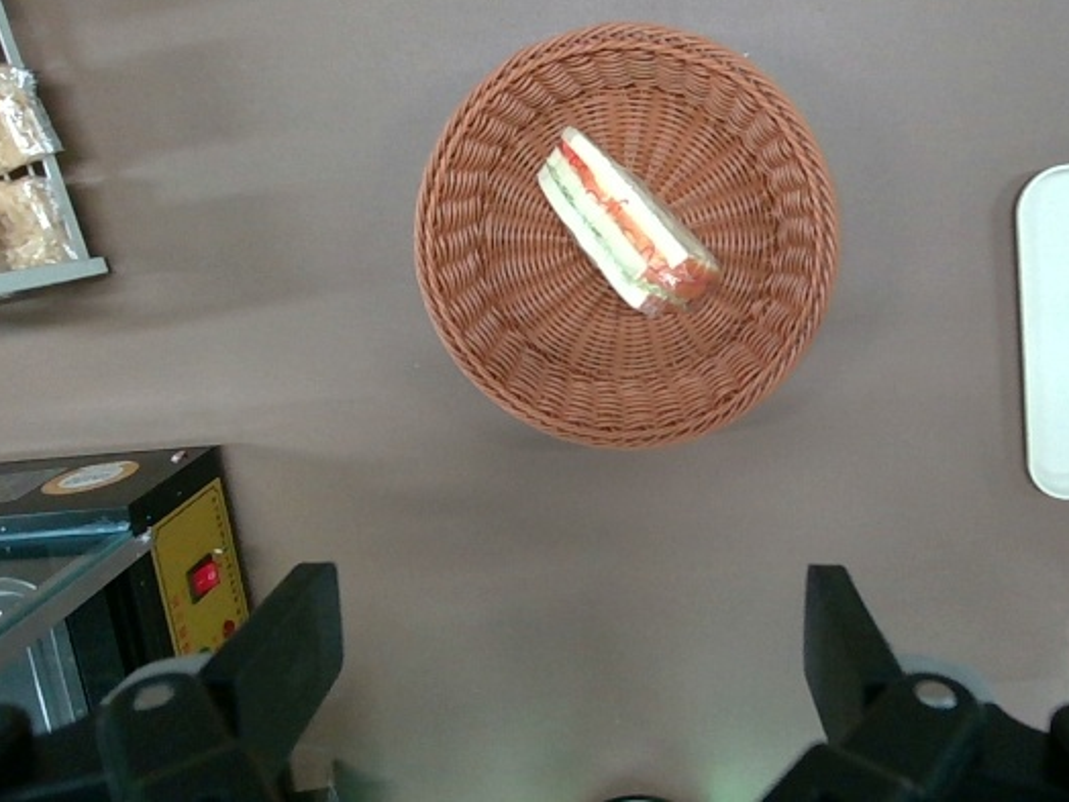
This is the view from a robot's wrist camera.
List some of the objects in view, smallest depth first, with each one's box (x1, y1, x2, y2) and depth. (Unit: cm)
1. wrapped sandwich: [539, 127, 720, 316]; 48.6 cm
2. brown wicker basket: [416, 22, 838, 447]; 59.9 cm

